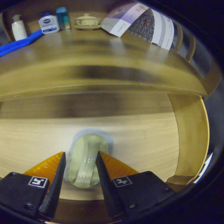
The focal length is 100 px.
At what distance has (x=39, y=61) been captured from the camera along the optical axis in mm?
93

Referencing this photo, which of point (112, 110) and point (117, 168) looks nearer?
point (117, 168)

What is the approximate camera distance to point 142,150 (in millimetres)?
179

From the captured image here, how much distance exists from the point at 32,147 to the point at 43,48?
8.82 inches

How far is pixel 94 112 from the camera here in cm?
19.7

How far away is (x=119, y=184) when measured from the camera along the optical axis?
59 mm

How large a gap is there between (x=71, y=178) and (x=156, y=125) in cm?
20.1

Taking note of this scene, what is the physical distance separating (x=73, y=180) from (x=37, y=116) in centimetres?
16.3

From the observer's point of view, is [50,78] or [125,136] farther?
[125,136]

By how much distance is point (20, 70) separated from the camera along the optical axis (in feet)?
0.260

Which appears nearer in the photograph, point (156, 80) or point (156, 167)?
point (156, 80)

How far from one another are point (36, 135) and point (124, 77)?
0.192 m

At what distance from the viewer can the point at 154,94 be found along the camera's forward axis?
25.0 cm

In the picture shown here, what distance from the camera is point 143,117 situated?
21.1 cm

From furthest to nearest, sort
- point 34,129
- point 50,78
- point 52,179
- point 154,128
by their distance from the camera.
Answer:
point 154,128, point 34,129, point 50,78, point 52,179

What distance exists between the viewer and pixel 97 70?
9.8cm

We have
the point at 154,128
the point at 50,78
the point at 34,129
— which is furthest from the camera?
the point at 154,128

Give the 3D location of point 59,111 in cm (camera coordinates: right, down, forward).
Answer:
(-10.5, -0.1, 18.3)

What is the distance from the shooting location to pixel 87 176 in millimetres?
105

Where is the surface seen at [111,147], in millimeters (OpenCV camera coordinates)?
(2, 72, 172)

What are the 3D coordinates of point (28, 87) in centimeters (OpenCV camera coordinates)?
(-7.9, -3.0, 7.1)

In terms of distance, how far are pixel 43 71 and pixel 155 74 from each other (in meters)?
0.139

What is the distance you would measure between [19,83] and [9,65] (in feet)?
0.281
